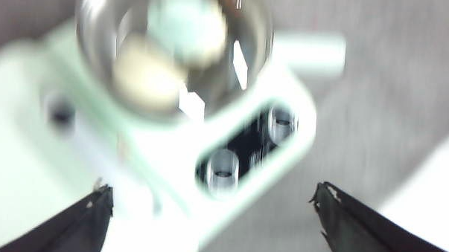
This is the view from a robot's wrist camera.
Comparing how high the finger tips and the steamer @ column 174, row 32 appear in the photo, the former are lower.
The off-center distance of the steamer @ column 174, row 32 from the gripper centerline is 0.030 meters left.
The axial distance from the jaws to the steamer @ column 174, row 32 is 0.137 meters.
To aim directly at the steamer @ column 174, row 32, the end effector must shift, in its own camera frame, up.
